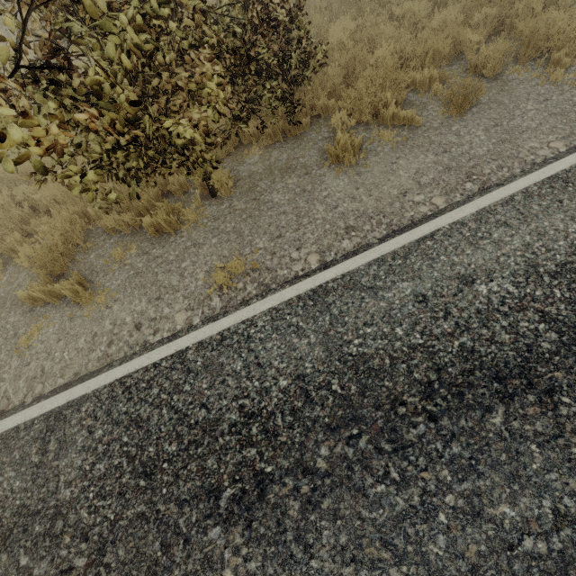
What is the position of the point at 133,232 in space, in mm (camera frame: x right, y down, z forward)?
(-2715, -974, 5066)

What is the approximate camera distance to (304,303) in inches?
138

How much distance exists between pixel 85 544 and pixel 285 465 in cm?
196

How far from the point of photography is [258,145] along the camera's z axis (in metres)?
5.74

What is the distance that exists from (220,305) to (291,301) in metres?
1.01

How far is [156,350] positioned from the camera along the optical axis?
3604mm

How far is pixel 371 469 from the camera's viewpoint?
2480mm

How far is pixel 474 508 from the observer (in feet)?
7.29

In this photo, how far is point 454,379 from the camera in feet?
8.93

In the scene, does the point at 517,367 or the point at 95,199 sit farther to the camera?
the point at 95,199

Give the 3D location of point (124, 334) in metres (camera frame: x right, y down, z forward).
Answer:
(-2.26, 0.64, 3.99)

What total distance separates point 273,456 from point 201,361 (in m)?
1.33

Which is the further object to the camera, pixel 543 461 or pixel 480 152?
pixel 480 152

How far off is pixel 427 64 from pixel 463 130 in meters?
1.69

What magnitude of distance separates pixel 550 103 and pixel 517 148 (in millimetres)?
1251

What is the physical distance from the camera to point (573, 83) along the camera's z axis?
4750mm

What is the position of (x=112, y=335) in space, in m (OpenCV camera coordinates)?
(-2.46, 0.66, 4.02)

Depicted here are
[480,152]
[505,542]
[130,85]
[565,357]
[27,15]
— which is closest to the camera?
[27,15]

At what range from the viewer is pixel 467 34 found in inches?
218

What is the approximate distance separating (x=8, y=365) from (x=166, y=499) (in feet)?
10.8

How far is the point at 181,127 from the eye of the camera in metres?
2.23

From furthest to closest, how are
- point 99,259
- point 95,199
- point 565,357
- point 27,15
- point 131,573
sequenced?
point 99,259
point 95,199
point 565,357
point 131,573
point 27,15

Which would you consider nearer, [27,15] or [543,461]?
[27,15]
